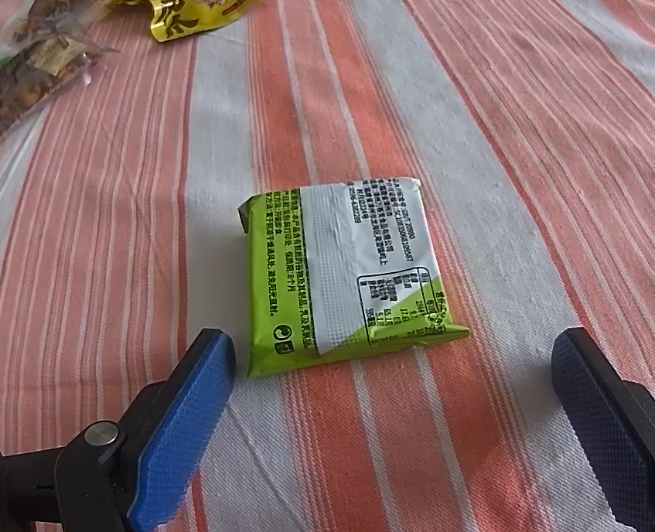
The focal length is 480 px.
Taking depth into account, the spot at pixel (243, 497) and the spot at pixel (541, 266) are 105 mm apart.
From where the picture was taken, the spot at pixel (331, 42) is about 205 mm away.
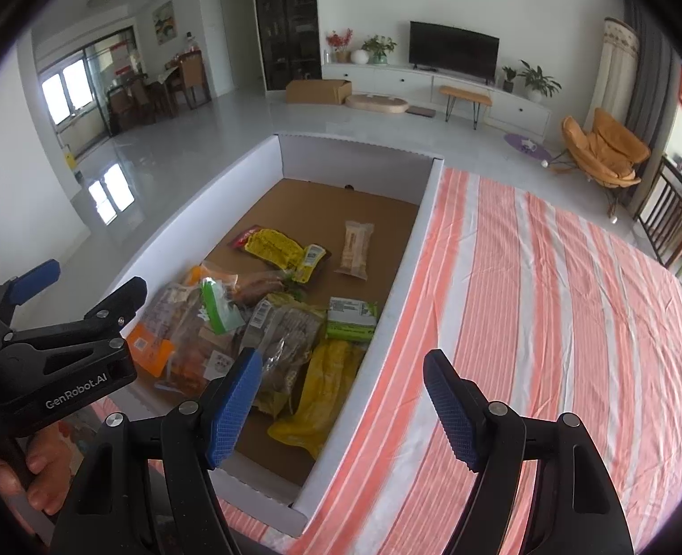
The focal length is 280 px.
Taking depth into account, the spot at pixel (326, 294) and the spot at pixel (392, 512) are 275 mm apart.
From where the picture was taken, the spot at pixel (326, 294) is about 359 mm away.
